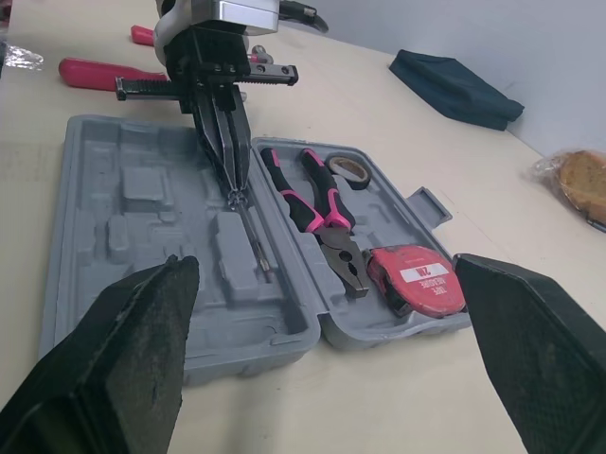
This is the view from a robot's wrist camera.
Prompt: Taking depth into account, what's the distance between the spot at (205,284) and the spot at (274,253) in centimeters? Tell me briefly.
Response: Roughly 4.6 centimetres in a straight line.

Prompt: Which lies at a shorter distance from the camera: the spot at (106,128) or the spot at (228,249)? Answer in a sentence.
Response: The spot at (228,249) sits closer.

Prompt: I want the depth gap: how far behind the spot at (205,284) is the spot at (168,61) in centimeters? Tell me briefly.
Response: Approximately 5.8 centimetres.

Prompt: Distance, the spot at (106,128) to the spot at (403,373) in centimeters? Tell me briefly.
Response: Around 25.0 centimetres, point to point.

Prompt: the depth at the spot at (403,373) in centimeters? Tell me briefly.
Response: Estimated at 21.0 centimetres.

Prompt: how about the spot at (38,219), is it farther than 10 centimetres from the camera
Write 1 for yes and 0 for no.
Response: 1

